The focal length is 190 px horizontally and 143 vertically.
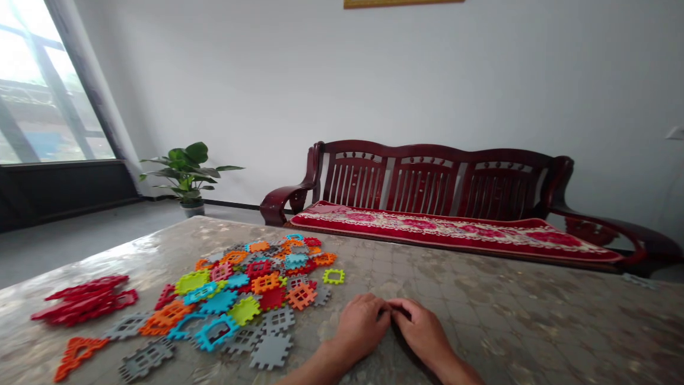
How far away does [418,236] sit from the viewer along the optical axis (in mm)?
905

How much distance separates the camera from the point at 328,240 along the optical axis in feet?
2.130

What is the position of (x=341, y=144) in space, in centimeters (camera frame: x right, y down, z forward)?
(0.1, -48.2, 143.9)

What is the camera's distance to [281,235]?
2.238 feet

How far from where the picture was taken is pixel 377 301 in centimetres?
34.4

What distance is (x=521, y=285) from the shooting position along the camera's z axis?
1.507ft

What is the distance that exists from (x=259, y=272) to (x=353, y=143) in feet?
4.087

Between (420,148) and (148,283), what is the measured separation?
4.918ft

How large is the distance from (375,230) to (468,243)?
452 mm

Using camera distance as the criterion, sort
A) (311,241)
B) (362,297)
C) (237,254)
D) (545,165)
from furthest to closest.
(545,165)
(311,241)
(237,254)
(362,297)

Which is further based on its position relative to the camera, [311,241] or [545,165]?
[545,165]

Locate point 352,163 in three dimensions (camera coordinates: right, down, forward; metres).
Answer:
(0.079, -0.293, 1.427)

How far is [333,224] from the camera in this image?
998 millimetres

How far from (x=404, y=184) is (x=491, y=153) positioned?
627mm

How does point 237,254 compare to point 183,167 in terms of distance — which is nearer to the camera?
point 237,254

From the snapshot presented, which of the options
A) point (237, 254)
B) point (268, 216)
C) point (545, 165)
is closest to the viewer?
point (237, 254)

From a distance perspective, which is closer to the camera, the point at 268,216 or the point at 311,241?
the point at 311,241

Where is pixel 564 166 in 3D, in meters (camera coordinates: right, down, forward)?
(1.373, -0.215, 1.096)

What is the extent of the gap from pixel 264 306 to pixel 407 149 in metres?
1.344

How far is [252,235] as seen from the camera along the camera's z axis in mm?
670

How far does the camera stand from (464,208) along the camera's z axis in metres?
1.318

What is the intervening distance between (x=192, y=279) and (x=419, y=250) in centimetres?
62.4

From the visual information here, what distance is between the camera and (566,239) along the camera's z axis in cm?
98.5
